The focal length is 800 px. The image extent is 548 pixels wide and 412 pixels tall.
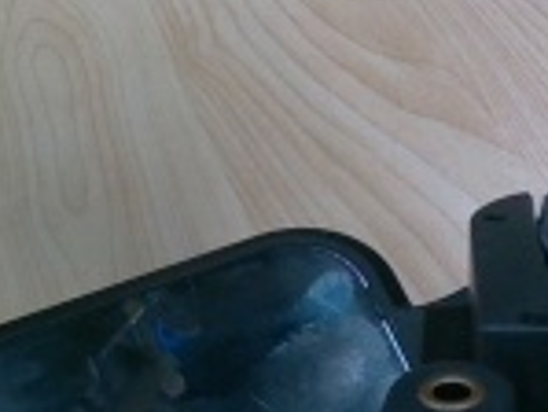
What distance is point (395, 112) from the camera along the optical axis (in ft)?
0.914

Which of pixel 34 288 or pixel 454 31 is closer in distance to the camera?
pixel 34 288

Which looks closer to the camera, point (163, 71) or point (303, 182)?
point (303, 182)

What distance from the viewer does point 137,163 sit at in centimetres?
29.6

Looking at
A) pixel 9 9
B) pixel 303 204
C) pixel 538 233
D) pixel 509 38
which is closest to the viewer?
pixel 538 233

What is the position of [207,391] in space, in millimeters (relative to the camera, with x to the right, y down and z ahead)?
(-7, 22, 99)

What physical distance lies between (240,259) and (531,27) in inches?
8.62

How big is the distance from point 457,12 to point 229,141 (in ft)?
0.332

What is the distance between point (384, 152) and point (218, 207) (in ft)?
0.186

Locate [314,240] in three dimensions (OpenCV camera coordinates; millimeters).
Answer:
(6, 5, 111)

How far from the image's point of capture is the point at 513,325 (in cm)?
7.7

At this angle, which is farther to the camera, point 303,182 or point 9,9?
point 9,9

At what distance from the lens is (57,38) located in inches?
14.14

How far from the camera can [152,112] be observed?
1.026 feet

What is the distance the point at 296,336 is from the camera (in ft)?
0.330

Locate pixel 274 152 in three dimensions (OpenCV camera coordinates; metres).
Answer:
(0.001, -0.018, 0.281)

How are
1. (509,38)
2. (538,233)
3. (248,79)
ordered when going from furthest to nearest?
(248,79)
(509,38)
(538,233)

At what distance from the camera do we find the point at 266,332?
0.101 metres

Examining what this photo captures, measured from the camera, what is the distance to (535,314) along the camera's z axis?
78 millimetres

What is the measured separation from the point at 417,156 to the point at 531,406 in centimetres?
19.1

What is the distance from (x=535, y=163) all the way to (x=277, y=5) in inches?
5.52

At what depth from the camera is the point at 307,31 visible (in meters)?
0.322
